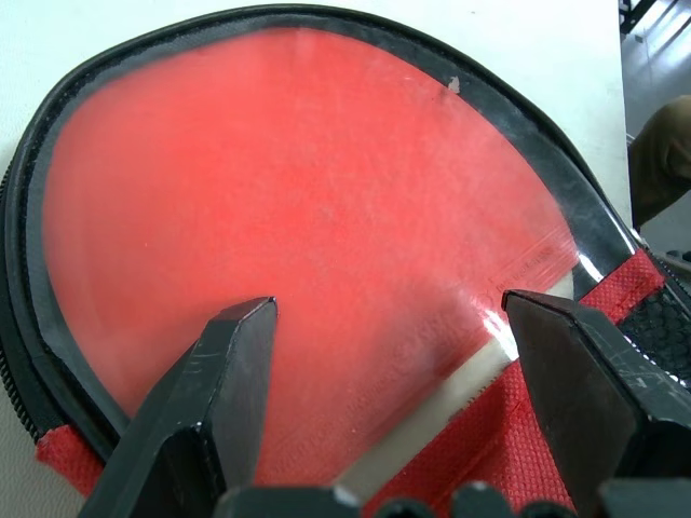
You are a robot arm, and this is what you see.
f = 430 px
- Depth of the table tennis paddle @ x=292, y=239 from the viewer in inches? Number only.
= 5
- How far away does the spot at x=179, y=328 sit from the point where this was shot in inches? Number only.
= 4
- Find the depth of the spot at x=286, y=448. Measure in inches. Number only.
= 4
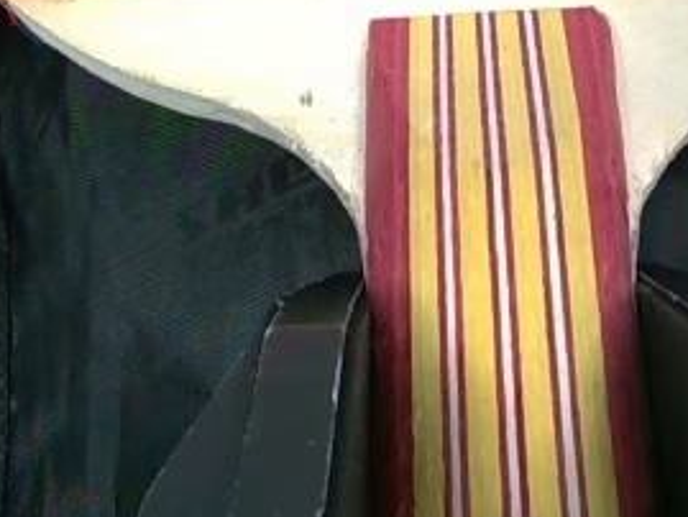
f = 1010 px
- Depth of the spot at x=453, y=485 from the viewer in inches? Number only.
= 3
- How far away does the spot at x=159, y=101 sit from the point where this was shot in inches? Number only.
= 4
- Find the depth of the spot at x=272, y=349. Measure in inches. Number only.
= 3
